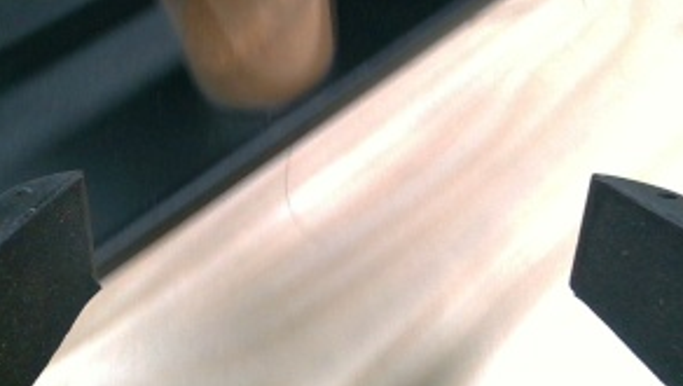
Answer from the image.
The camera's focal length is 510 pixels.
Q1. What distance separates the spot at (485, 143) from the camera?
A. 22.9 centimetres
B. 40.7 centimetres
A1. A.

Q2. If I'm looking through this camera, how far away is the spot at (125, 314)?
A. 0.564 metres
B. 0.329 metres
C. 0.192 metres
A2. C.

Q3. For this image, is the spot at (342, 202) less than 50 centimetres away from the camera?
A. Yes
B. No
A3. A.

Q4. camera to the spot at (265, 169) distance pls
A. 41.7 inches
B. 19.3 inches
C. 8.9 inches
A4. C.

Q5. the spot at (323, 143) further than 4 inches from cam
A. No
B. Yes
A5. B.

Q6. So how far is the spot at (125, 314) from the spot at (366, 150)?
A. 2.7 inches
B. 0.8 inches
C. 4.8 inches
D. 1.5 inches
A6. C.

